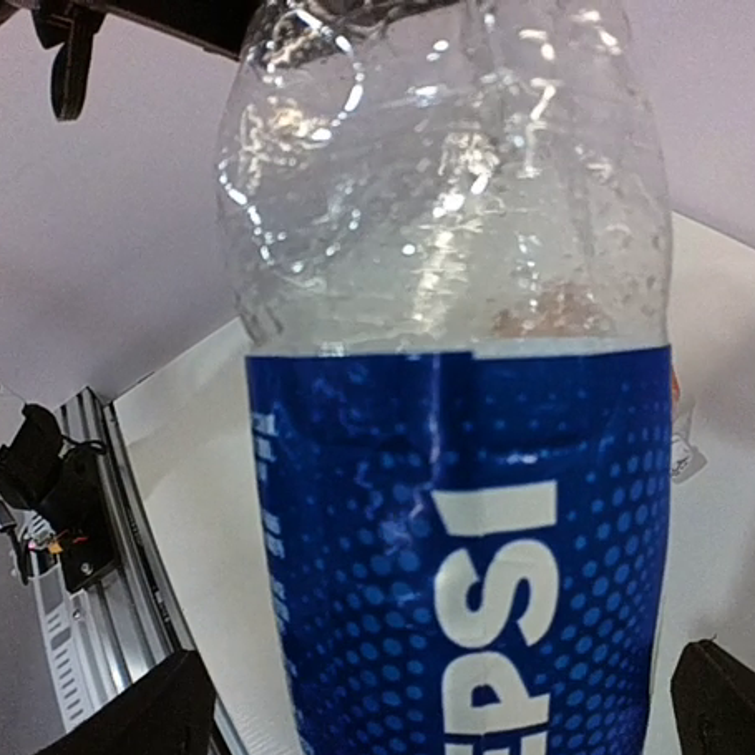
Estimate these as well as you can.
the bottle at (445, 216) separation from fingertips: 8cm
